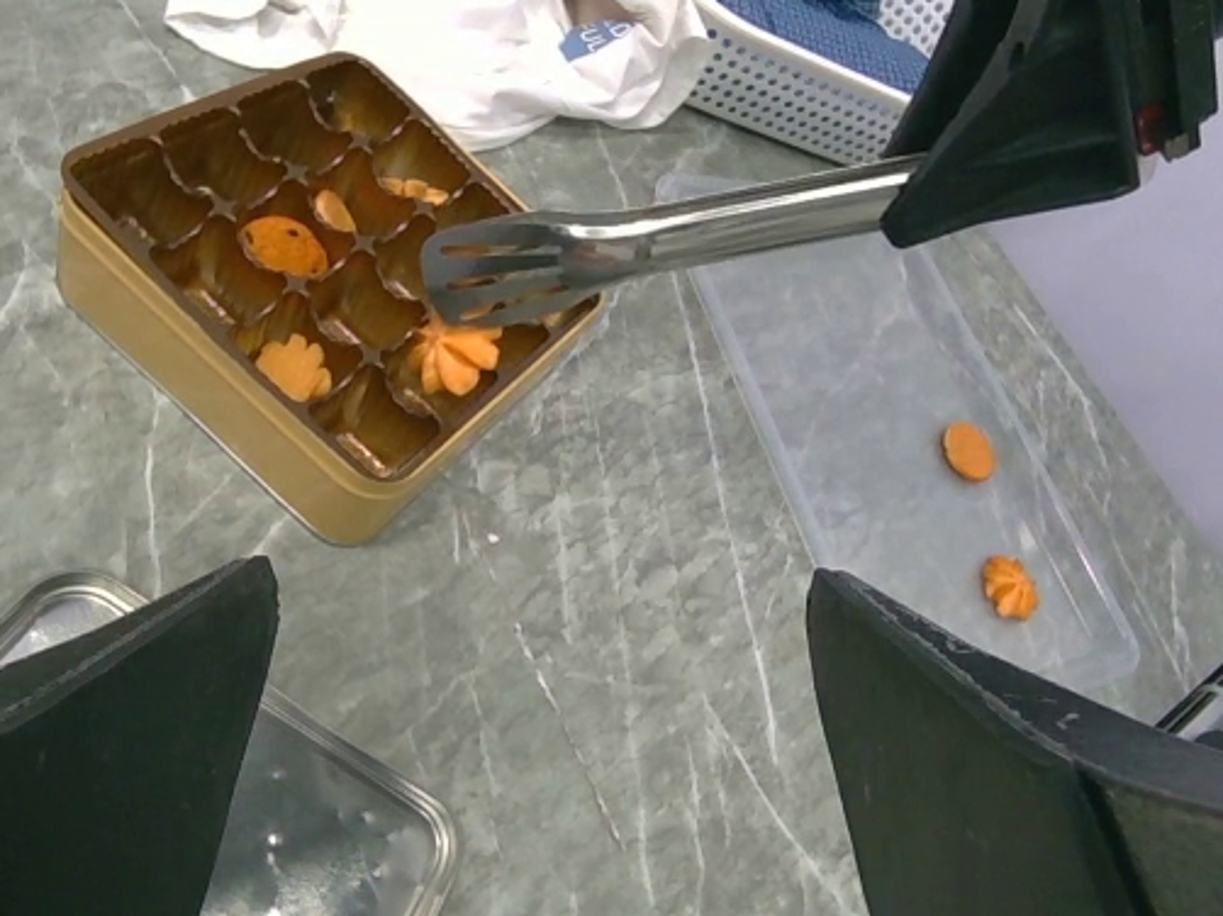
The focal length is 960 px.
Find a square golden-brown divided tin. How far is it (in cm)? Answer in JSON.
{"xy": [159, 198], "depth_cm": 39.4}
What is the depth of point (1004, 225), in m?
0.84
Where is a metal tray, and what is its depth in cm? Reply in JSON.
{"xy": [332, 870], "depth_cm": 34.7}
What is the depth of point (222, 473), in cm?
40.0
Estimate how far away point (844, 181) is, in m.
0.34
